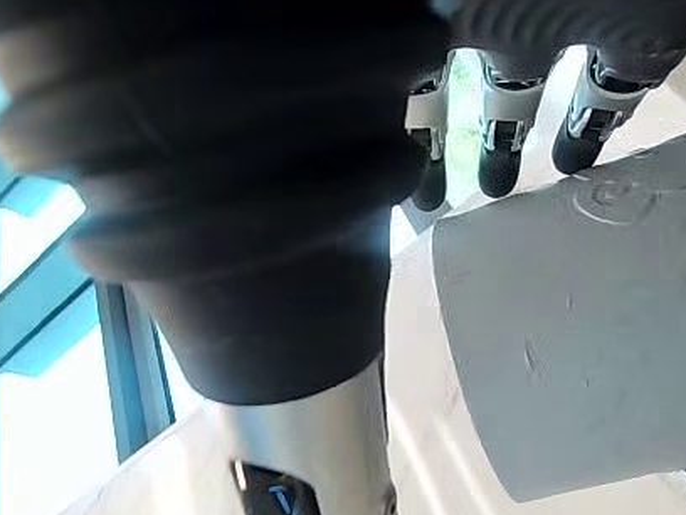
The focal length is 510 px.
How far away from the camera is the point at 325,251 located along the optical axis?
0.191ft

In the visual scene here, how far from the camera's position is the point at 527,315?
0.105 metres

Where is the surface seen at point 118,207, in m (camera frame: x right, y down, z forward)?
(-0.023, -0.005, 0.055)

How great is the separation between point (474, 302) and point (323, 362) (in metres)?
0.055

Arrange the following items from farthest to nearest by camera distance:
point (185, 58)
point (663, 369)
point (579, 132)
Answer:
point (579, 132) > point (663, 369) > point (185, 58)

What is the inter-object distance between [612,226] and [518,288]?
22 millimetres

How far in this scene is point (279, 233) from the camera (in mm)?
56

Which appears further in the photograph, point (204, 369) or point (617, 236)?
point (617, 236)

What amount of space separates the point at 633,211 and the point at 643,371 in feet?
0.107

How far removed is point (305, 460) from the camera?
0.069 meters

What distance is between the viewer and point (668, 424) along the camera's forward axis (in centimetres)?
9.7

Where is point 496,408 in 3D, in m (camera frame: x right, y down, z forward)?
(0.033, 0.032, 0.103)

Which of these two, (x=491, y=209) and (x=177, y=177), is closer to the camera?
(x=177, y=177)

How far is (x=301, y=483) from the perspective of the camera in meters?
0.071

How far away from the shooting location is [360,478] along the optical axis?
76 millimetres

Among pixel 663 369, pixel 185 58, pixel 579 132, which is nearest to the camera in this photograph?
pixel 185 58

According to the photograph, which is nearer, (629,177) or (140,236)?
(140,236)

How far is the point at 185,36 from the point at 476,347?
8.0 centimetres

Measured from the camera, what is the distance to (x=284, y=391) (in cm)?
6.5

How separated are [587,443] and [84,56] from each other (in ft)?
0.344

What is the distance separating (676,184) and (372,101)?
7.6cm

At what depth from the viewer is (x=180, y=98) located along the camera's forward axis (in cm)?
5.0

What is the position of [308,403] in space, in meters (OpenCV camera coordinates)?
(-0.005, 0.019, 0.066)
